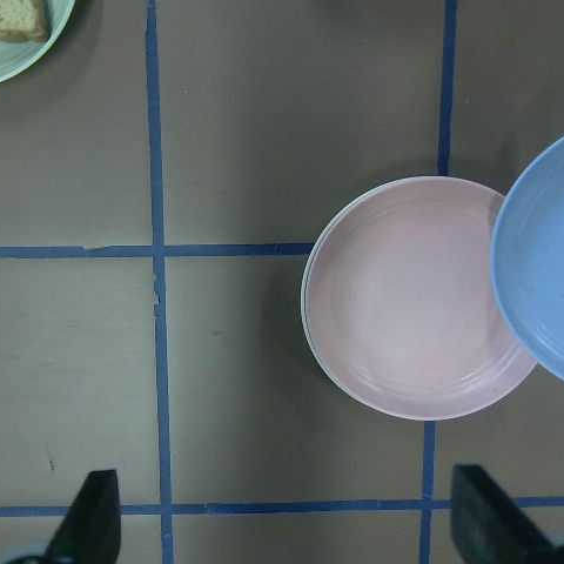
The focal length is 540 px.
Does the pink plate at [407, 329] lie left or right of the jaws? Right.
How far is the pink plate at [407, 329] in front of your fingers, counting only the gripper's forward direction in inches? 12.4 in.
